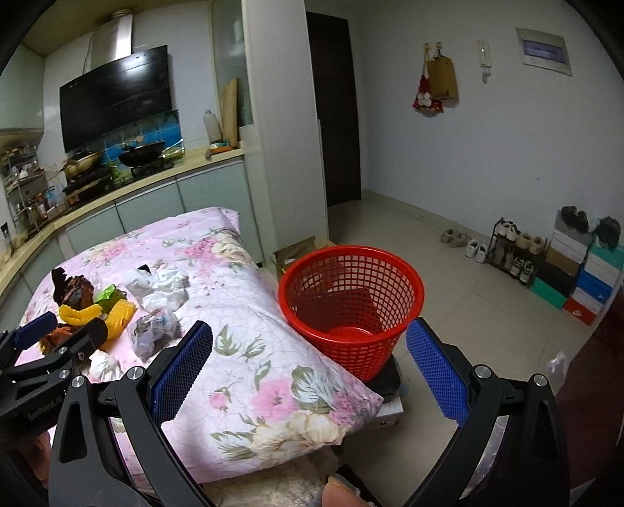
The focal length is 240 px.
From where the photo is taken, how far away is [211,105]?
1.38 m

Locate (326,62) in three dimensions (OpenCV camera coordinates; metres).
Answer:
(0.150, -1.786, 1.675)

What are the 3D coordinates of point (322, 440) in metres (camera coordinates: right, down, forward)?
(0.010, 0.147, 0.150)

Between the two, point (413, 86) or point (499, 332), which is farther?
point (413, 86)

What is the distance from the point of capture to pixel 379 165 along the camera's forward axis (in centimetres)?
220.4

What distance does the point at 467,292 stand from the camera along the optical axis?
115.8 centimetres

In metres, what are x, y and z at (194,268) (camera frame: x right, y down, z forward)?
(-0.190, 0.020, 0.361)

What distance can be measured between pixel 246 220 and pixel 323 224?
0.45 metres

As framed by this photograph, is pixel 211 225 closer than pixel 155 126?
Yes

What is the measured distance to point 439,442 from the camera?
54.8 cm

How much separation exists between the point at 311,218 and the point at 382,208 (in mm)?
1228

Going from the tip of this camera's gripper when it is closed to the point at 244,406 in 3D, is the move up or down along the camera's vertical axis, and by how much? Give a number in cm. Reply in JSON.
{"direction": "down", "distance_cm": 9.4}

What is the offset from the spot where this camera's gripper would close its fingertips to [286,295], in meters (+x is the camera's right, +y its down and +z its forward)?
(-0.034, 0.017, 0.198)

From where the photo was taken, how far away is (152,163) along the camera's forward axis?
3.764ft

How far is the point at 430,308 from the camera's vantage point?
1.11 metres

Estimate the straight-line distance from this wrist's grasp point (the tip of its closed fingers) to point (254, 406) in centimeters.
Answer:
11.4

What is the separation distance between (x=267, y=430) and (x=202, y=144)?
179.5 centimetres

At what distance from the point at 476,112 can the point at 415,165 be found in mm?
777

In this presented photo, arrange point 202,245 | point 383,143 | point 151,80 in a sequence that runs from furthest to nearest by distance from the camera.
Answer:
1. point 383,143
2. point 151,80
3. point 202,245

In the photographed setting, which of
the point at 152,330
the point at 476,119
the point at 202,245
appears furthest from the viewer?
the point at 476,119

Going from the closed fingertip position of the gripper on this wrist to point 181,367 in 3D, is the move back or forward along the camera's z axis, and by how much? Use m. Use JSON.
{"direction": "back", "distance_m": 0.055}

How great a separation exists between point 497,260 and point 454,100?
1187mm

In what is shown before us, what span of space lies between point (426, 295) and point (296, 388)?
47.39 inches

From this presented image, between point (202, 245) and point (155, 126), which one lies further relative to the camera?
point (155, 126)

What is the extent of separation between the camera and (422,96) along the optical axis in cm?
135.8

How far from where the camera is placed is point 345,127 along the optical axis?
6.876 ft

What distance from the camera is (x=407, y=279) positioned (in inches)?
13.42
